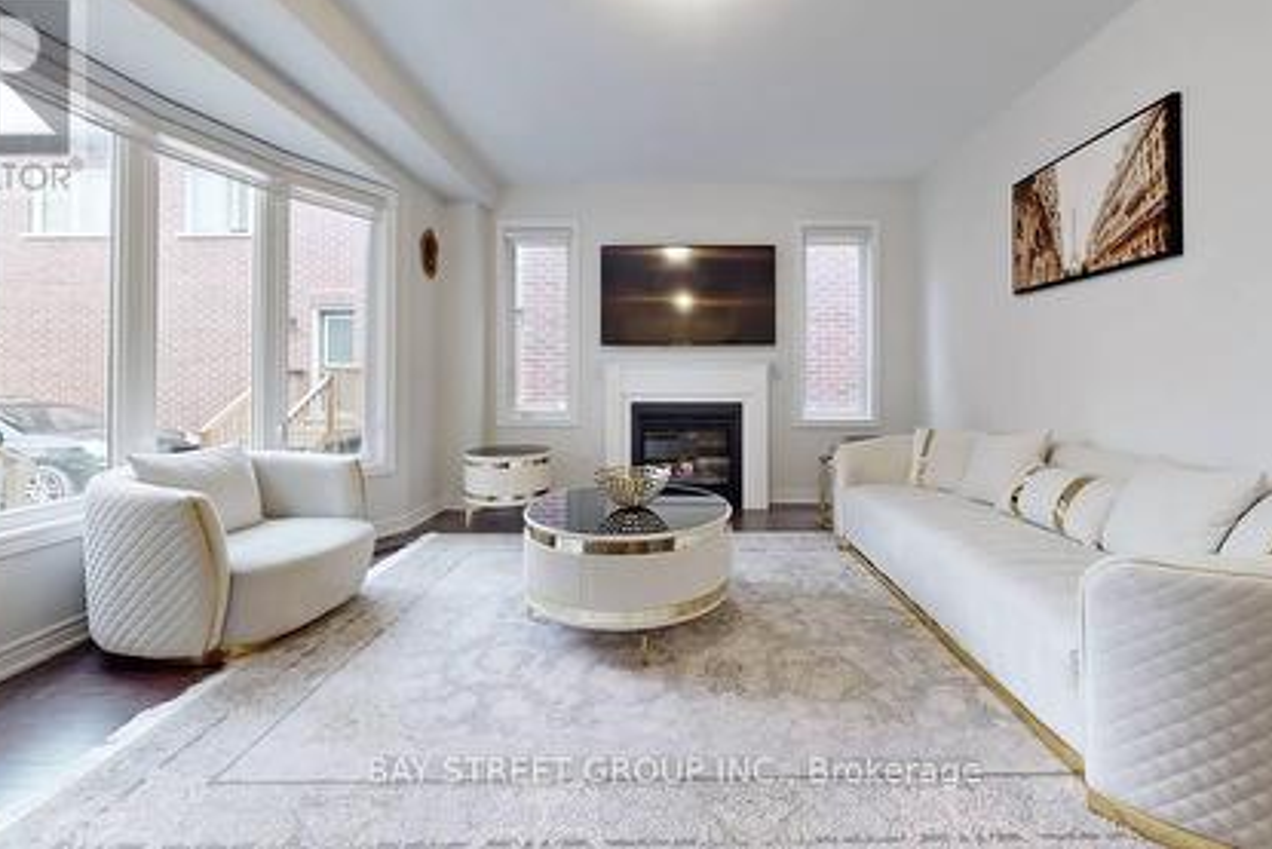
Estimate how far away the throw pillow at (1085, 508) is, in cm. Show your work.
Edges: (1100, 477), (1076, 541)
Physical span ≈ 27.7 cm
Span in pixels = √((1100 − 1076)² + (541 − 477)²) = 68 px
Focal length ≈ 620 px
Distance = focal length × physical span / span in pixels = 620 × 27.7 / 68 = 252.6 cm
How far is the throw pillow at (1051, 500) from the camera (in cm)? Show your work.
Edges: (1067, 468), (1029, 522)
Physical span ≈ 29.1 cm
Span in pixels = √((1067 − 1029)² + (522 − 468)²) = 66 px
Distance = focal length × physical span / span in pixels = 620 × 29.1 / 66 = 273.4 cm
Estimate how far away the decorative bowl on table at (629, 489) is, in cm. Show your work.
Edges: (595, 477), (671, 476)
Physical span ≈ 34.2 cm
Span in pixels = √((671 − 595)² + (477 − 476)²) = 76 px
Distance = focal length × physical span / span in pixels = 620 × 34.2 / 76 = 279.0 cm
